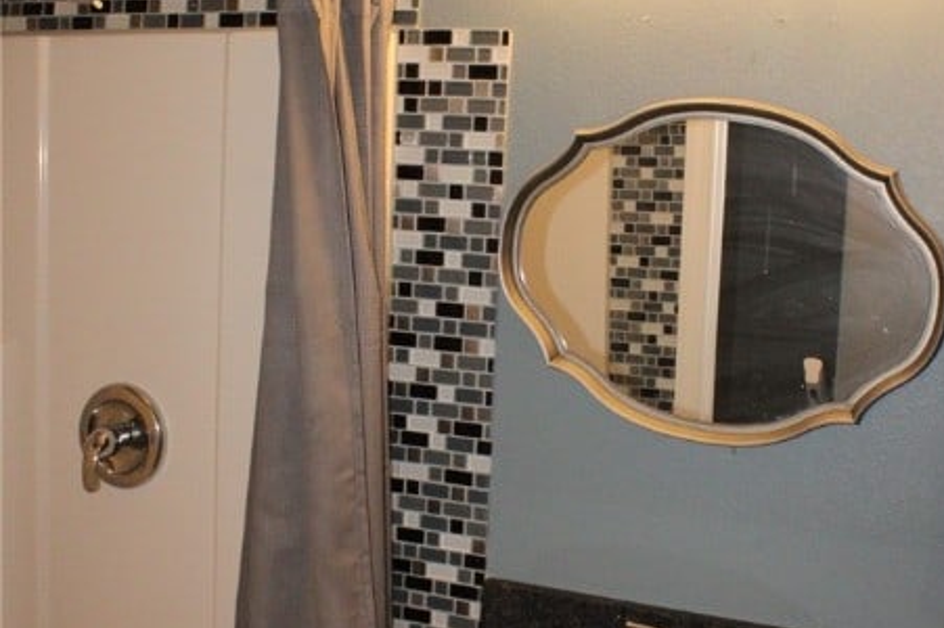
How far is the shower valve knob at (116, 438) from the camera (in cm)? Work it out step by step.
Opposite edges: (121, 383), (121, 490)
Real span ≈ 18.8 cm
Apparent span = 490 − 383 = 107 px
Focal length ≈ 1330 px
Distance = focal length × real span / apparent span = 1330 × 18.8 / 107 = 233.7 cm
